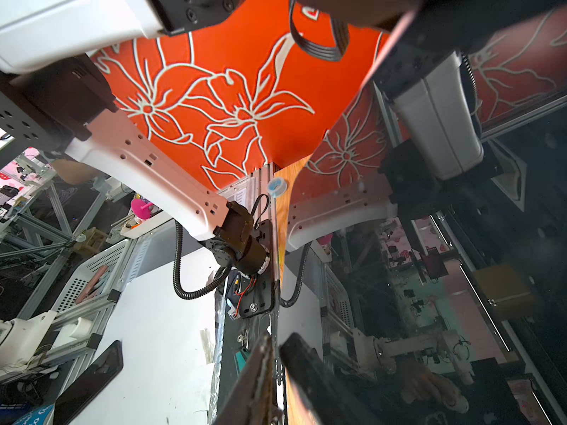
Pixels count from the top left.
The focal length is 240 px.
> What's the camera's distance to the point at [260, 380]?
74 mm
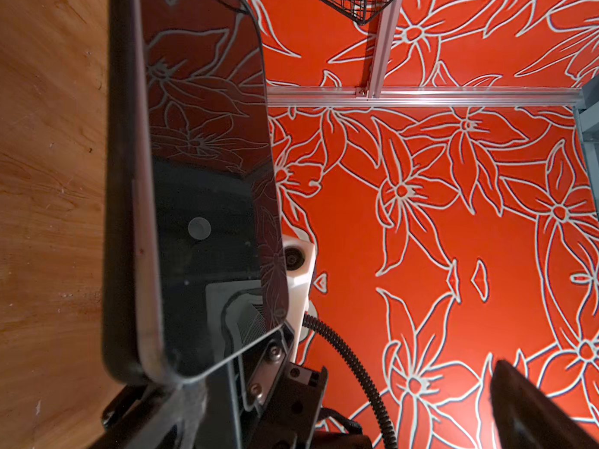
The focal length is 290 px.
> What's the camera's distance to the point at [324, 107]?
748 mm
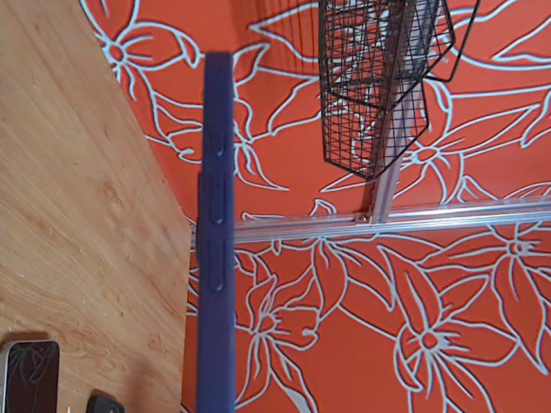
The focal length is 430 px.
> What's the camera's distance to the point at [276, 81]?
662 mm
